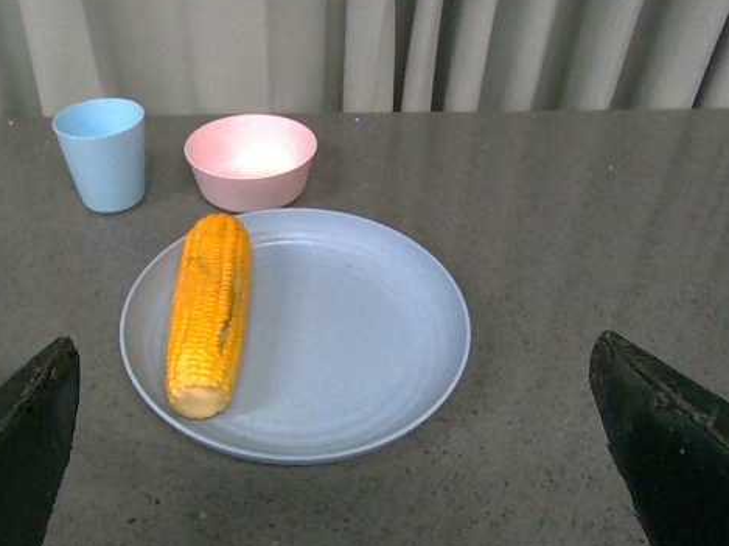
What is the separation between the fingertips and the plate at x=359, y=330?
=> about 32.5 cm
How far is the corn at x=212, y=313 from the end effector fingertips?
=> about 27.9 cm
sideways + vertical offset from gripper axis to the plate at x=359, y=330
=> right 4.4 cm, down 20.8 cm
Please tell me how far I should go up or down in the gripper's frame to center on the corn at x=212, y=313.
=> down 16.9 cm
